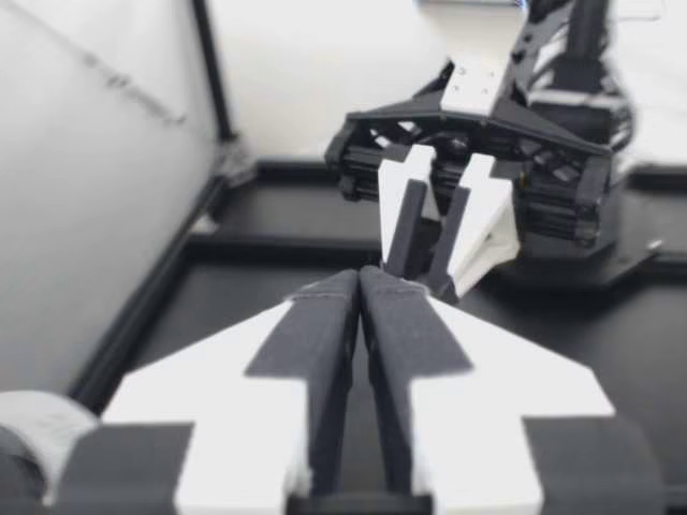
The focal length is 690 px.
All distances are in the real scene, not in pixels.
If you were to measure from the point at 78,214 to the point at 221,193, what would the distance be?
0.207 meters

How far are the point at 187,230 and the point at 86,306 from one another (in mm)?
145

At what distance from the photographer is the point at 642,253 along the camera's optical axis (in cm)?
62.3

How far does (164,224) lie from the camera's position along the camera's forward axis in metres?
0.689

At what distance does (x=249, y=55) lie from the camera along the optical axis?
787 millimetres

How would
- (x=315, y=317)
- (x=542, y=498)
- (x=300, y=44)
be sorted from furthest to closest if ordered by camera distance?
(x=300, y=44), (x=315, y=317), (x=542, y=498)

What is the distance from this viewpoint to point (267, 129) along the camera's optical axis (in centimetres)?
84.4

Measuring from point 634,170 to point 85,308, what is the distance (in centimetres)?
56.2

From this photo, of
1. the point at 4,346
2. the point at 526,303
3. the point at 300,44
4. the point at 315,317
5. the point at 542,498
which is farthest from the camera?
the point at 300,44

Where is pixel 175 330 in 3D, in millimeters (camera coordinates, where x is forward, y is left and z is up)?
(641, 177, -73)

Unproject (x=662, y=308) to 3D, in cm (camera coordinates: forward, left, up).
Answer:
(60.6, -26.4, -4.9)

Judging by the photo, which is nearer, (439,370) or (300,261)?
(439,370)

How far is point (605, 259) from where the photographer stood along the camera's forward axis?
0.618 m

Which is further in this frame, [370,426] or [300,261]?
[300,261]

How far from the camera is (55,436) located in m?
0.221

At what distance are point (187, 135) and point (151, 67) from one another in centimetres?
8.9

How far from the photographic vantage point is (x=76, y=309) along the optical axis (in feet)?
1.905

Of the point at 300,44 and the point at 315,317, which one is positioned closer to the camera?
the point at 315,317

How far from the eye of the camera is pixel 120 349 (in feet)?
2.031

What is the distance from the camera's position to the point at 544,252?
0.622 metres

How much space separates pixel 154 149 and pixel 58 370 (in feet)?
0.733

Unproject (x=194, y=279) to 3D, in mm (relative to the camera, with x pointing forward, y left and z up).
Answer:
(689, 171, -26)

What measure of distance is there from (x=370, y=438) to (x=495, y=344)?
47.9 cm
